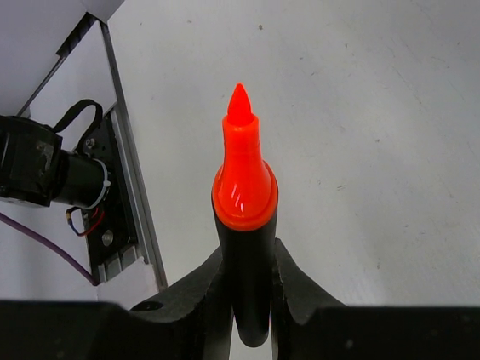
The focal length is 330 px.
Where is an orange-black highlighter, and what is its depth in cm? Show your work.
Location: (244, 193)
Endpoints: (214, 215), (276, 215)
Size in the image = 276 - 214 = 62 px
Real size ≈ 1.5 cm
Depth = focal length × real size / size in the image = 330 × 1.5 / 62 = 8.0 cm
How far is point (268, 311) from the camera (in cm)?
11.9
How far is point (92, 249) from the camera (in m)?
0.417
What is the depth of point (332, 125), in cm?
27.8
